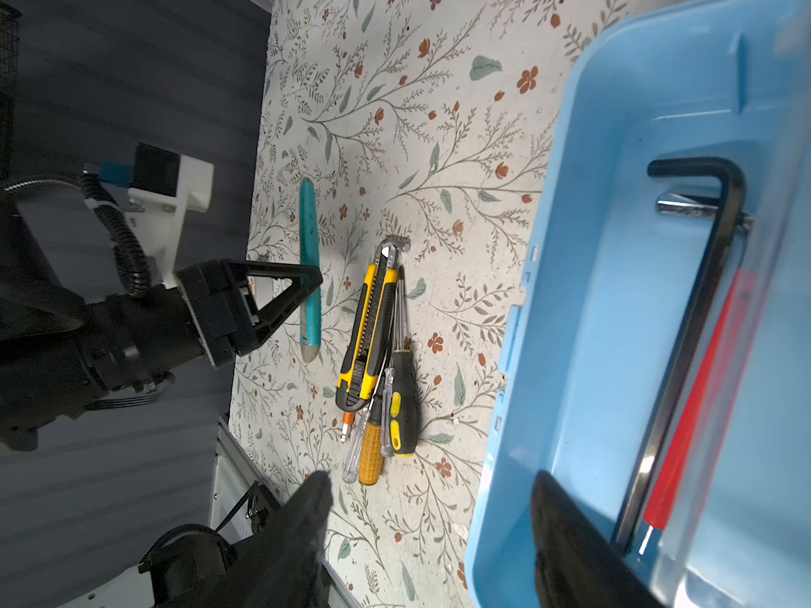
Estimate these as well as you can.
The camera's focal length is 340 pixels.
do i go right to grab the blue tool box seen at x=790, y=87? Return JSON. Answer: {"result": true}
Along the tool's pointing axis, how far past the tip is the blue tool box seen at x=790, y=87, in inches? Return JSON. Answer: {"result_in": 4.1}
